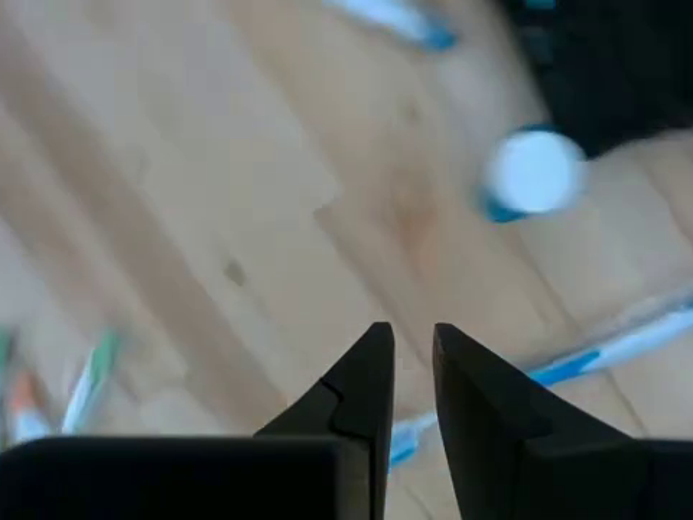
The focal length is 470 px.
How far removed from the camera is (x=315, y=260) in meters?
0.24

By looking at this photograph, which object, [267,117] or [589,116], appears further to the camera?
[267,117]

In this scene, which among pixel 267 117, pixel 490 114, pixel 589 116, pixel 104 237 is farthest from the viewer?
pixel 104 237

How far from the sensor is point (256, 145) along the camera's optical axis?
0.23m

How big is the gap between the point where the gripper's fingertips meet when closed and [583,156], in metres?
0.13

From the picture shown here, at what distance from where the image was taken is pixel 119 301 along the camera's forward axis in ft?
0.87

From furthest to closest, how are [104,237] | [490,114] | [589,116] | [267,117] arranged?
1. [104,237]
2. [267,117]
3. [490,114]
4. [589,116]

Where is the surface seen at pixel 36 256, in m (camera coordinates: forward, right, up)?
(0.271, -0.174, 0.002)

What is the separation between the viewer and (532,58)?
19.0cm

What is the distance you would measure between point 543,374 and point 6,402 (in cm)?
30.4

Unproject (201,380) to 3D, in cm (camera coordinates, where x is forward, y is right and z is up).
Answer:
(26.2, -8.0, -6.7)

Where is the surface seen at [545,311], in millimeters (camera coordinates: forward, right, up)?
(218, 94, -24)

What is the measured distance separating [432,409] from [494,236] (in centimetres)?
9.3

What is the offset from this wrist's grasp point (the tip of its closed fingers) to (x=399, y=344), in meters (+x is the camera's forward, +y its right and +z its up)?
(0.127, 0.011, -0.024)

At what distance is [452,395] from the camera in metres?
0.09

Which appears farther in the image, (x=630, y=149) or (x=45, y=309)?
(x=45, y=309)

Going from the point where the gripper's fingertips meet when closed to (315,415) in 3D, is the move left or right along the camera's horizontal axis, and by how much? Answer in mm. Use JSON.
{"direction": "left", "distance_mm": 20}

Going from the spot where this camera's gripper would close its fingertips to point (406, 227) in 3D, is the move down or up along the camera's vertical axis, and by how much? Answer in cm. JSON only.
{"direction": "up", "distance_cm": 3.4}

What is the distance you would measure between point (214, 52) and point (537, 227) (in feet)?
0.58

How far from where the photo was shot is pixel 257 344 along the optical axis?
0.25 m

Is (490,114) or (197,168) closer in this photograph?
(490,114)

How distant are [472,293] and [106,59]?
21.8cm

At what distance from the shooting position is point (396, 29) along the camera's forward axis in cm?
20.4

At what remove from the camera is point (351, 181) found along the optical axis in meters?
0.23

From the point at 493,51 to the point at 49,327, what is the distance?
28.0cm

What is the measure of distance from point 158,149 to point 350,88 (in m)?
0.10

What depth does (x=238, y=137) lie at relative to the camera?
0.770 feet
